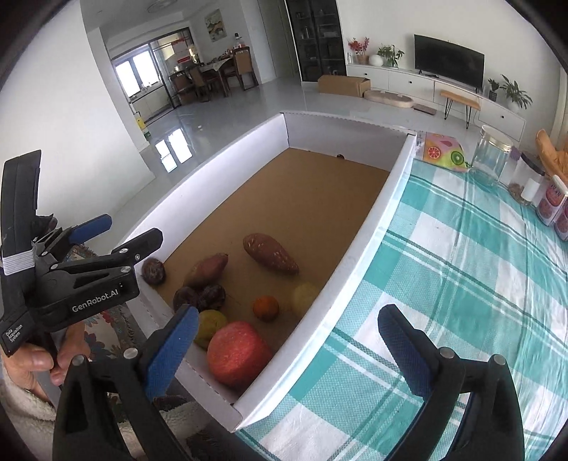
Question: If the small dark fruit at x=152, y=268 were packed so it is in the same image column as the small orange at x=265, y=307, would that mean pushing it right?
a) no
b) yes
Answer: b

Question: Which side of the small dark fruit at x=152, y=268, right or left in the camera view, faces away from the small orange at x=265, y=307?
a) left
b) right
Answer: a

